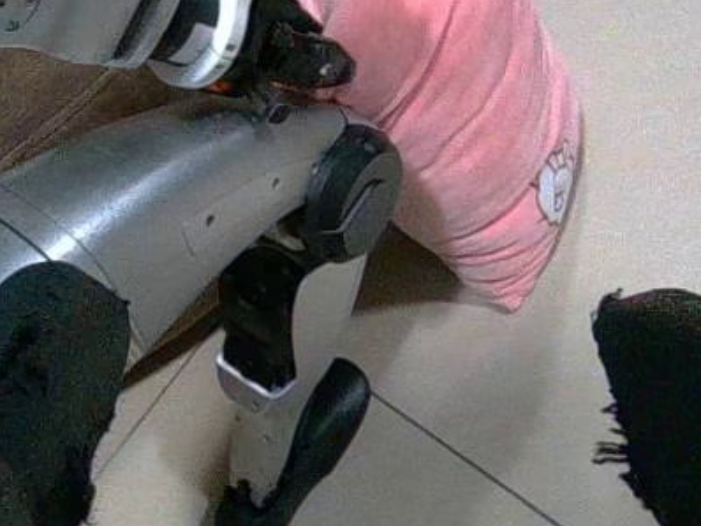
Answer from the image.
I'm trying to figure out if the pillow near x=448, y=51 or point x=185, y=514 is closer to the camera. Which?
The pillow near x=448, y=51 is closer to the camera.
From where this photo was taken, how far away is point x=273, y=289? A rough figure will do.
Estimated at 0.43 m.
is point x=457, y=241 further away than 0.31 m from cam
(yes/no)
Yes
